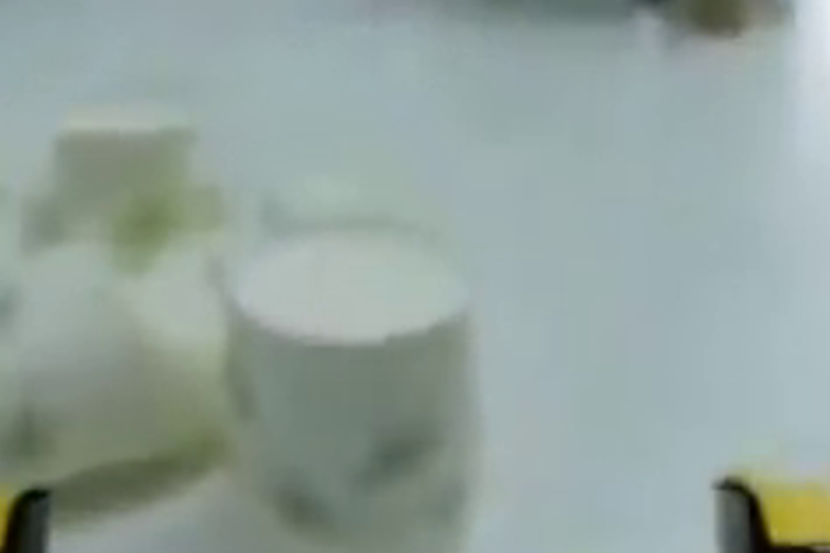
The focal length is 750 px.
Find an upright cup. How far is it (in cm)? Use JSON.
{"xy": [348, 376], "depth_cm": 13.6}
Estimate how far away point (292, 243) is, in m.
0.168
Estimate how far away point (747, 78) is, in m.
0.550
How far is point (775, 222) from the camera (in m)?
0.339
